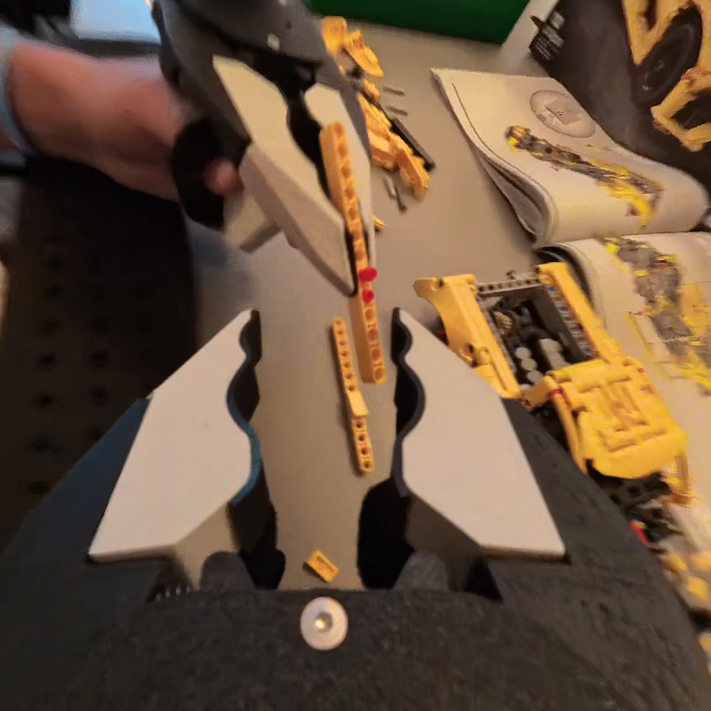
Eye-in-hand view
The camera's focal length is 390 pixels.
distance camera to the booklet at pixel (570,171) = 15.2 in
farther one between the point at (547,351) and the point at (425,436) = The point at (547,351)
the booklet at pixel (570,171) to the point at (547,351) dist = 9.3 in
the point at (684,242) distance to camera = 14.9 in
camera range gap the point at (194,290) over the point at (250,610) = 8.0 in
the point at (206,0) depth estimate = 5.9 in
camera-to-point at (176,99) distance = 7.0 in
